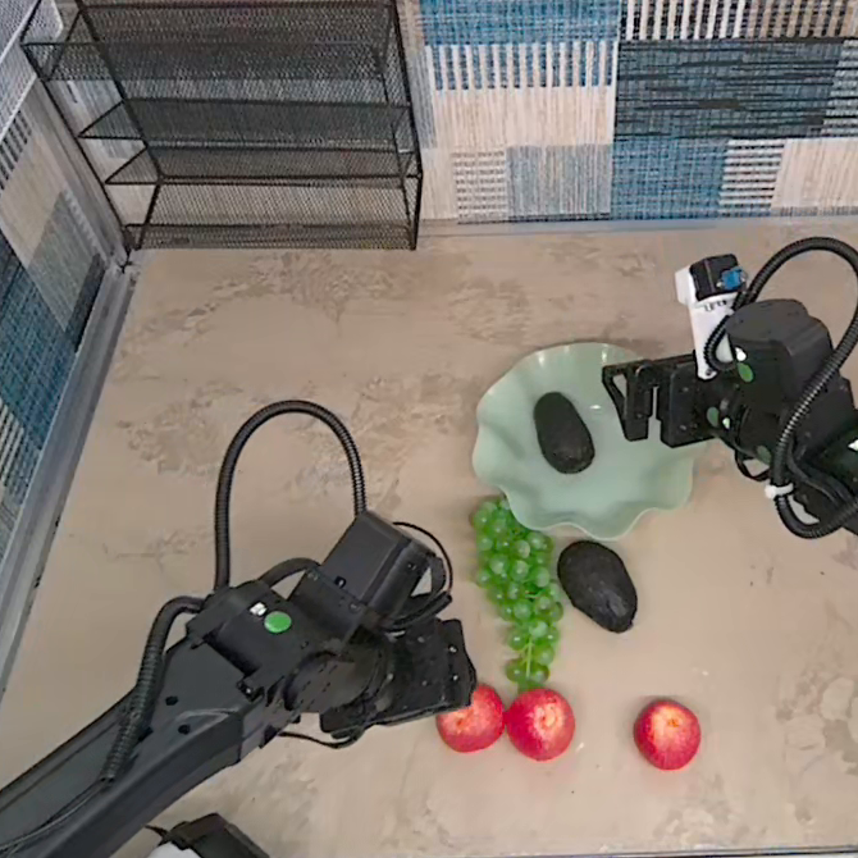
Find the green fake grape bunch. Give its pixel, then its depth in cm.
(520, 561), 89.2 cm
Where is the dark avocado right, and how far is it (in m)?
(566, 441), 0.986 m
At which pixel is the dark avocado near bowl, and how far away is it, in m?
(594, 576), 0.885 m
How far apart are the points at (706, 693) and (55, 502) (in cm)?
69.0
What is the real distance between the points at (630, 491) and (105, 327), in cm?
68.3
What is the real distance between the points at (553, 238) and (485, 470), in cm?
37.9
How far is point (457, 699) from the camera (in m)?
0.716
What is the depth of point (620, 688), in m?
0.872
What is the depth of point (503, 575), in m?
0.889
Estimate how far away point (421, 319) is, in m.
1.150
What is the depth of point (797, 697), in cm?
86.4
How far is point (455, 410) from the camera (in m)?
1.061
